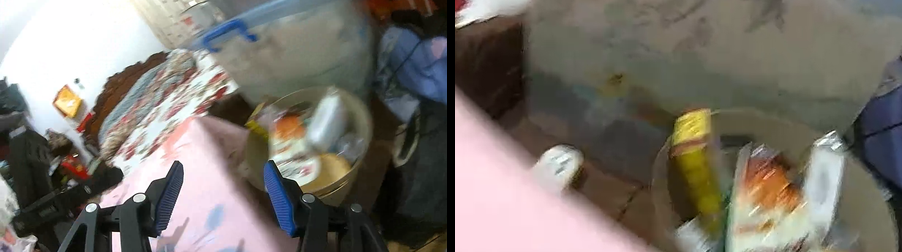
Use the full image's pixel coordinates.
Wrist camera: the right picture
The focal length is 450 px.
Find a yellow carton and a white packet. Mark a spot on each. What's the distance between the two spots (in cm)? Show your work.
Yellow carton: at (699, 162), depth: about 33.7 cm
White packet: at (827, 176), depth: about 37.0 cm
Offset in the image plane: about 11.6 cm
Depth offset = 37.0 - 33.7 = 3.3 cm
Distance = sqrt(offset in the image plane^2 + depth offset^2) = sqrt(11.6^2 + 3.3^2) = 12.1 cm
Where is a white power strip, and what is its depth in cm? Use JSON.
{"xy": [560, 166], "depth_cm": 57.4}
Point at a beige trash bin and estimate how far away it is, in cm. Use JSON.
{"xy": [882, 228], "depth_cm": 37.1}
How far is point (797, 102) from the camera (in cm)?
43.3
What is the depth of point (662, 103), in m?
0.495
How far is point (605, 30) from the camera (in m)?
0.466
